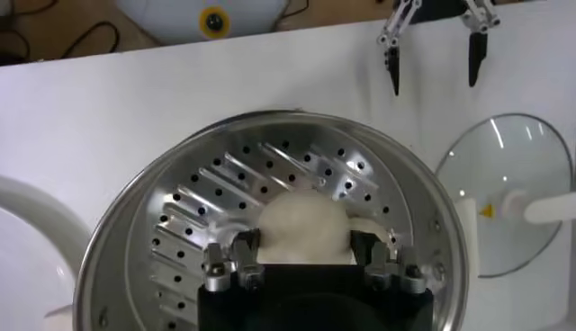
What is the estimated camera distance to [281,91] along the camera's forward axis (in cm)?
41.6

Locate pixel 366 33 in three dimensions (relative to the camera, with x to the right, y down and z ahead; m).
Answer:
(0.109, -0.196, 0.430)

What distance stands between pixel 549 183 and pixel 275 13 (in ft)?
2.57

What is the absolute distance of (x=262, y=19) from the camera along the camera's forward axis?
863 mm

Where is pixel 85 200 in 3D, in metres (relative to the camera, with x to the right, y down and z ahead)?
(-0.269, 0.041, 0.386)

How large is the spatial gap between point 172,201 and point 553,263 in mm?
691

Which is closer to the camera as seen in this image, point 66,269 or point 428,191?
point 428,191

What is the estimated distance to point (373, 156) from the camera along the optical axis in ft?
0.92

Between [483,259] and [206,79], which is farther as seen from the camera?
[483,259]

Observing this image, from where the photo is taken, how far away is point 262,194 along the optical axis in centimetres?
27.3

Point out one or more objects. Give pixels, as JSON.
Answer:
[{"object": "cream-white bun", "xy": [304, 225]}]

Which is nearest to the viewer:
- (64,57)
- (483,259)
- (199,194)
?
(199,194)

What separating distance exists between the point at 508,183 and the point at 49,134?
695mm

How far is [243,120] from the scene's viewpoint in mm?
193

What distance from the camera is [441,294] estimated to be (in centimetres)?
26.6

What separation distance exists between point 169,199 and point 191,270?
7.2 centimetres

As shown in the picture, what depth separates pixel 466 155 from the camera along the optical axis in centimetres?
48.9

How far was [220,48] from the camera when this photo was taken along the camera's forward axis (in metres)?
0.39
